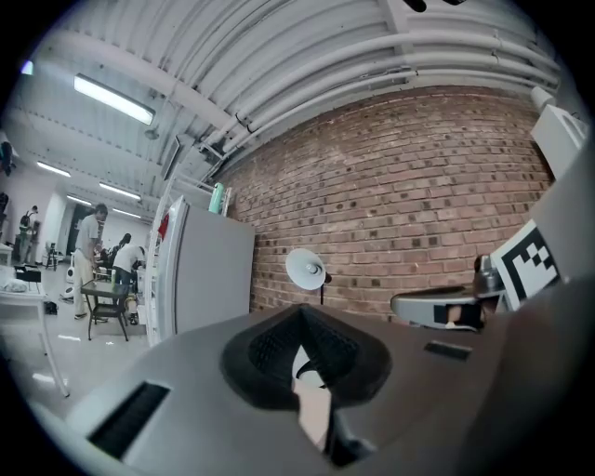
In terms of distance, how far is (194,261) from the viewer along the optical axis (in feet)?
2.047

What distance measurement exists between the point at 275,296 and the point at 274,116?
4.885ft

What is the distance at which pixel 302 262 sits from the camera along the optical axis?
1.583ft

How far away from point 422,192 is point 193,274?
1.231 m

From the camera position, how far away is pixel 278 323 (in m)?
0.076

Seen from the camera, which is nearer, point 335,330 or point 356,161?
point 335,330

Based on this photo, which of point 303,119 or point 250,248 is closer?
point 250,248

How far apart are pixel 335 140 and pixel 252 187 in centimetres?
85.7

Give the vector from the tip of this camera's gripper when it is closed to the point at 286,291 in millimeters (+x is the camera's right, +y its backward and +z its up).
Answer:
(-90, -733, -283)

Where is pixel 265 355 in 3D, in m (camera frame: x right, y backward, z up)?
(-0.019, -0.063, -0.065)

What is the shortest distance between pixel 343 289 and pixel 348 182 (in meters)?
0.608

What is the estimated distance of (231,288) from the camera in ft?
2.589

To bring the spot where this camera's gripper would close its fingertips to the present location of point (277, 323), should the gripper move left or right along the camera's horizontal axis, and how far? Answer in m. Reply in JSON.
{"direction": "left", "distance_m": 0.021}

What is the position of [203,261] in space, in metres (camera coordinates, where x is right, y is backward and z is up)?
(-0.521, -0.663, -0.129)

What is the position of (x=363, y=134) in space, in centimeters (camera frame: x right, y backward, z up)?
(43.3, -78.6, 71.2)

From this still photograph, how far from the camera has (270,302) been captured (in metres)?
0.890

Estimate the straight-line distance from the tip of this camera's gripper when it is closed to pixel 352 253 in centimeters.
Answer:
63.5

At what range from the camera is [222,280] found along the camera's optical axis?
748 millimetres

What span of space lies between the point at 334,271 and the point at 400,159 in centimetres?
74.1

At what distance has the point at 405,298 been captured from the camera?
0.125 meters

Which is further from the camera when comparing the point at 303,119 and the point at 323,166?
the point at 303,119

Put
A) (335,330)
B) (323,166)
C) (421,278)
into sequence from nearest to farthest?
(335,330)
(421,278)
(323,166)

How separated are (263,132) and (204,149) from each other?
2.598 ft

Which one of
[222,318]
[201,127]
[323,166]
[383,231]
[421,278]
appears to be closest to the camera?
[421,278]

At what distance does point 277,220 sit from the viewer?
101.2cm

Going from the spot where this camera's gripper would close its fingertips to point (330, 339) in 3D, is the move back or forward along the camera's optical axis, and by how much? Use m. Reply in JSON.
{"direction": "back", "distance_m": 0.038}

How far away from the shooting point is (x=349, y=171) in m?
0.790
